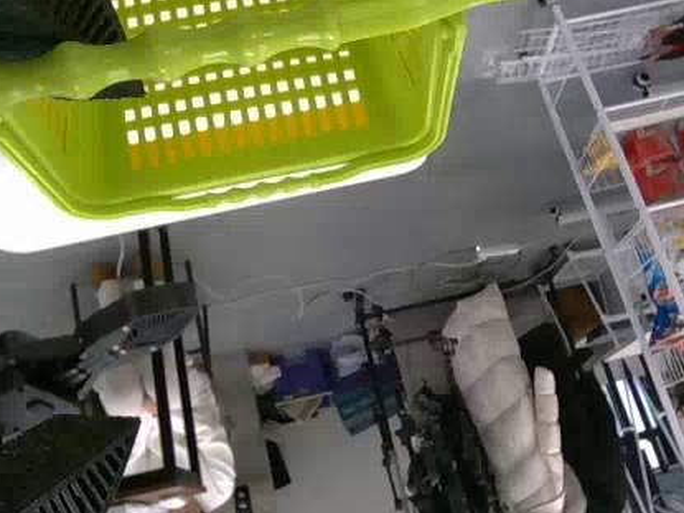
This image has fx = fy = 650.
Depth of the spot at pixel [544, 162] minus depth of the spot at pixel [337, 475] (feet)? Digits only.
-6.1
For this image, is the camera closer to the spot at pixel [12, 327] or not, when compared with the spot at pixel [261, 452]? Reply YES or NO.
YES
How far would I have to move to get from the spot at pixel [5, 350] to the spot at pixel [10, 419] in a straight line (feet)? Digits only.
0.2
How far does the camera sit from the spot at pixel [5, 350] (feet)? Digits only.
1.7
